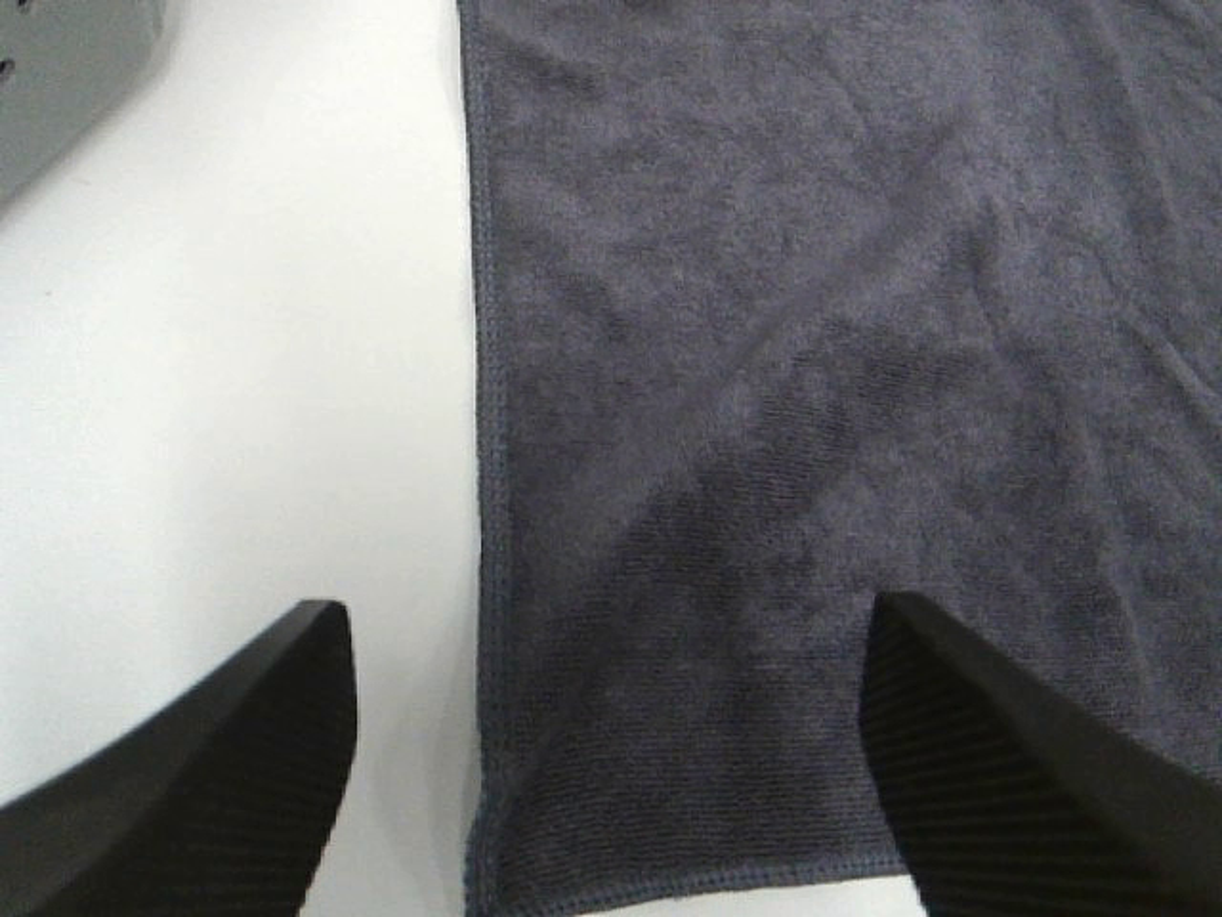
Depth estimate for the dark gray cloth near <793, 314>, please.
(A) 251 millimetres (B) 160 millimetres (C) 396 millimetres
(A)
